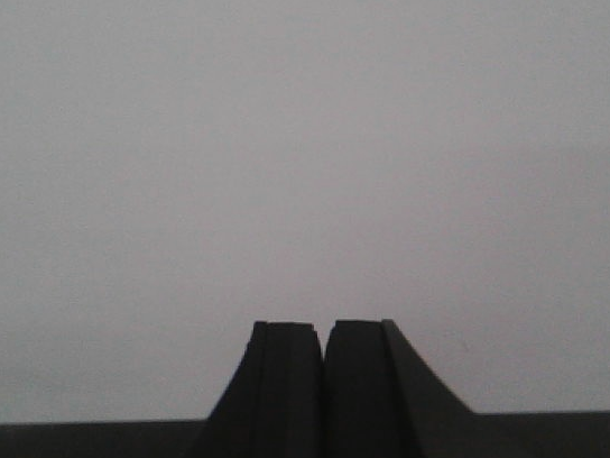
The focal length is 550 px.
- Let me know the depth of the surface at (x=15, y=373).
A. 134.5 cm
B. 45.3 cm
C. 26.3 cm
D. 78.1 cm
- D
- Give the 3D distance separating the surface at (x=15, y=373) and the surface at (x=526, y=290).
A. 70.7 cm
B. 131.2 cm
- A
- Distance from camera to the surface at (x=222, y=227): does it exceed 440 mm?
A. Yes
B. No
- A
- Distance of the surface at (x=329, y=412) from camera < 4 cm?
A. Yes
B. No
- B
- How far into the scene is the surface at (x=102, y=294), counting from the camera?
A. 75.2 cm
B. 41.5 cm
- A
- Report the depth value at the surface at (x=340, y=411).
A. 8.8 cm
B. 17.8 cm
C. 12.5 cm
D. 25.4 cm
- A
